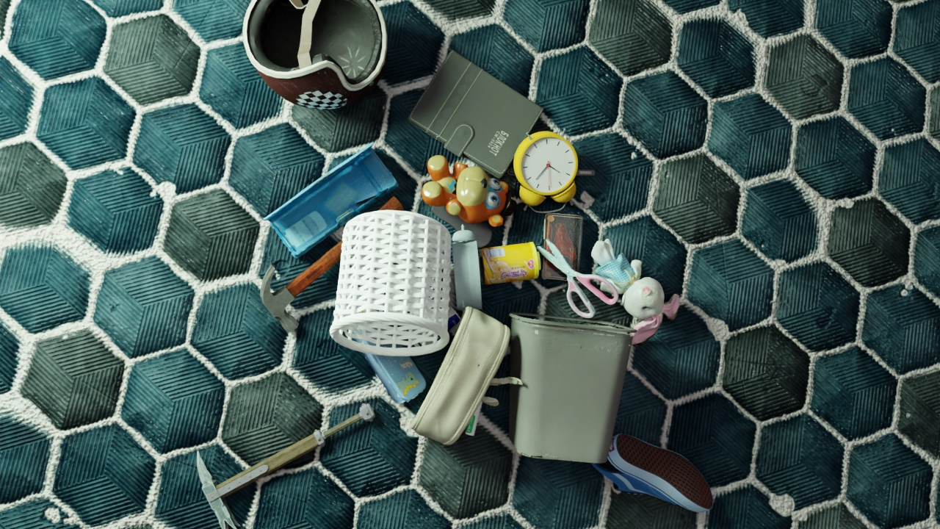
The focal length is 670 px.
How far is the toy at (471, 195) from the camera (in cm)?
120.6
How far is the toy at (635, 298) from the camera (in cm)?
120.9
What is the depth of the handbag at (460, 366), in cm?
112.9
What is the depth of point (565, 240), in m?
1.238
